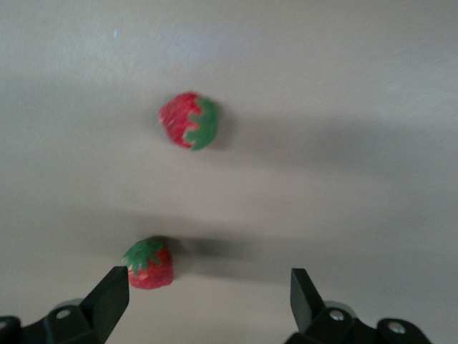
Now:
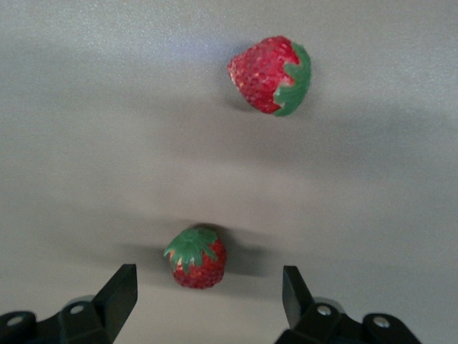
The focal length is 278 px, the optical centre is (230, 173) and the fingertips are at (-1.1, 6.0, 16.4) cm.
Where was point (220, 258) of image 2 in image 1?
[164, 262]
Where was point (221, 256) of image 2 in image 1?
[166, 260]
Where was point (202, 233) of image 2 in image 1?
[150, 243]
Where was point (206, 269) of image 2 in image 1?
[151, 272]
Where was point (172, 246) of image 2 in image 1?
[126, 254]
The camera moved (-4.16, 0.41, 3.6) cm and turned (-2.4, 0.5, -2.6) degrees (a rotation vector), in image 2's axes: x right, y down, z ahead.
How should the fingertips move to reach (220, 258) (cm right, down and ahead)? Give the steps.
In image 1: (164, 262)
Lens distortion: small
With the camera's turn undone = (164, 262) rotated by (2.4, -0.5, 2.6) degrees = (159, 246)
Shift in x = 159 - 220 = -61 px
Pixels from centre = 159 - 230 = -71 px
Depth = (focal length * move right - pixels from centre * move ahead) / shift = (278 * (-4.16) - (-71) * 3.6) / (-61) = (-1156.48 - (-255.6)) / (-61) = -900.88 / (-61) = 14.8 cm
Right of the camera = (x - centre x) * depth / focal length = (220 - 230) * 14.8 / 278 = -0.5 cm
Down from the camera = (y - centre y) * depth / focal length = (258 - 173) * 14.8 / 278 = 4.5 cm
Offset = (right, down, depth) - fingertips = (-0.5, 4.5, 14.8) - (-1.1, 6.0, 16.4) = (0.6, -1.5, -1.6) cm
Between the fingers? maybe
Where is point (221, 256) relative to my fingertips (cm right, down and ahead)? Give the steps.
In image 1: (166, 260)
Lens distortion: small
With the camera's turn undone = (166, 260) rotated by (2.4, -0.5, 2.6) degrees = (161, 245)
Shift in x = 161 - 221 = -60 px
Pixels from centre = 161 - 230 = -69 px
Depth = (focal length * move right - pixels from centre * move ahead) / shift = (278 * (-4.16) - (-69) * 3.6) / (-60) = (-1156.48 - (-248.4)) / (-60) = -908.08 / (-60) = 15.1 cm
Right of the camera = (x - centre x) * depth / focal length = (221 - 230) * 15.1 / 278 = -0.5 cm
Down from the camera = (y - centre y) * depth / focal length = (256 - 173) * 15.1 / 278 = 4.5 cm
Offset = (right, down, depth) - fingertips = (-0.5, 4.5, 15.1) - (-1.1, 6.0, 16.4) = (0.6, -1.5, -1.3) cm
Between the fingers? maybe
